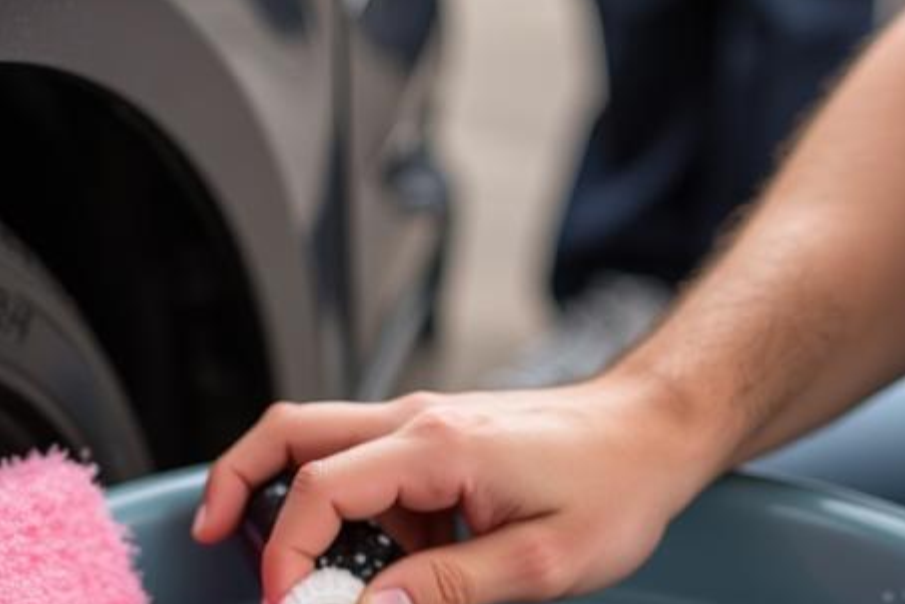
Operator: How far away from the viewer does the shoe near (588, 333) sit? Give it in m. Just the number.
Robot: 2.27
